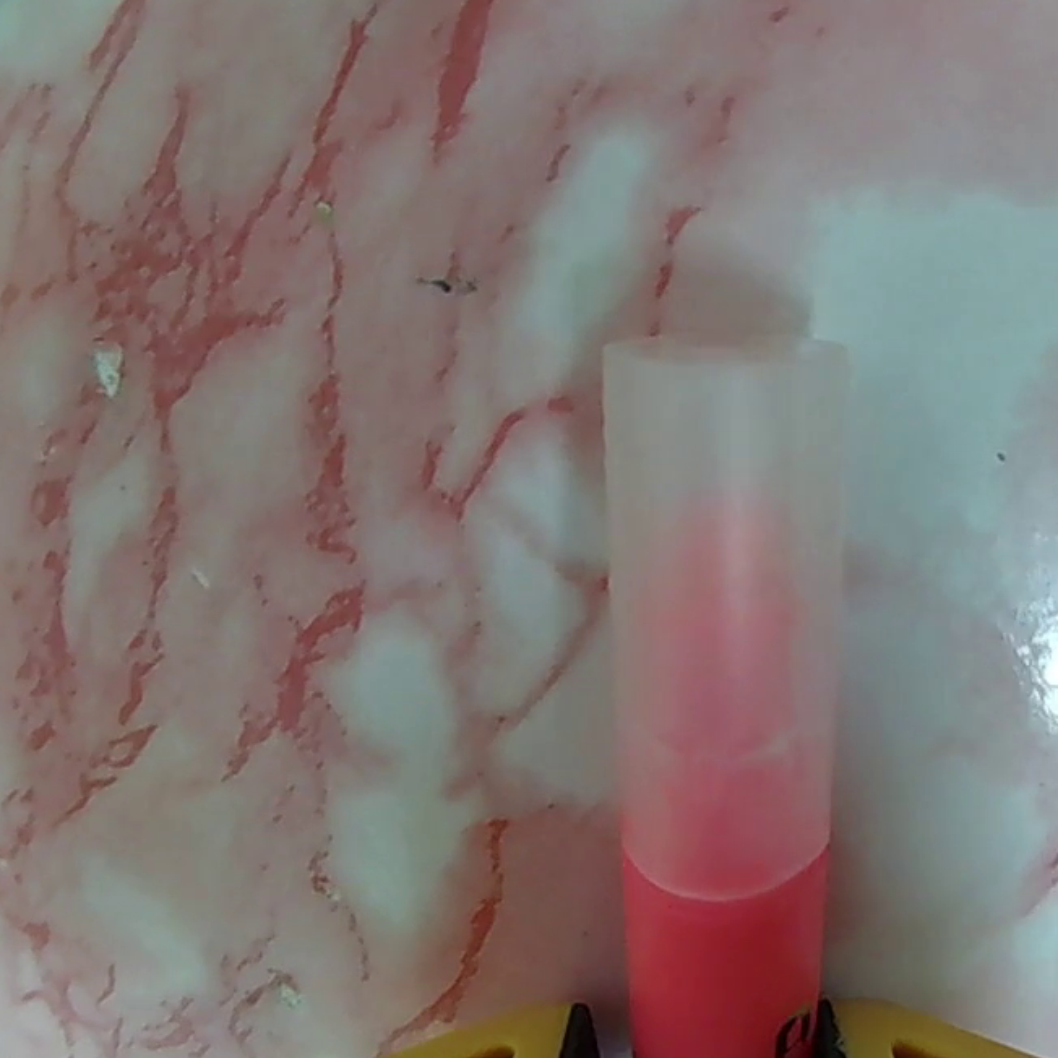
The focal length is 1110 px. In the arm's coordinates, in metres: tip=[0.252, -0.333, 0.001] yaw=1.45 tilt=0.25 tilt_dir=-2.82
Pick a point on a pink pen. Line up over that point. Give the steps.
Pink pen: at (731, 928)
Spot straight below the gripper: (638, 1006)
Error right in the picture ≈ 0.008 m
Error up in the picture ≈ 0.019 m
Picture right, in the arm's axes = (cos(yaw), sin(yaw)) = (cos(1.45), sin(1.45)) = (0.121, 0.993)
Picture up, in the arm's axes = (-sin(yaw), cos(yaw)) = (-0.993, 0.121)
Move = error right * picture right + error up * picture up = 0.008 * (0.121, 0.993) + 0.019 * (-0.993, 0.121) = (-0.018, 0.010) m
Goal = tip + move = (0.252, -0.333) + (-0.018, 0.010) = (0.234, -0.323) m
Length of the move = sqrt((-0.018)^2 + 0.010^2) = 0.021 m
Lined up before moving (within 0.02 m)? 0.021 >= 0.02, so no
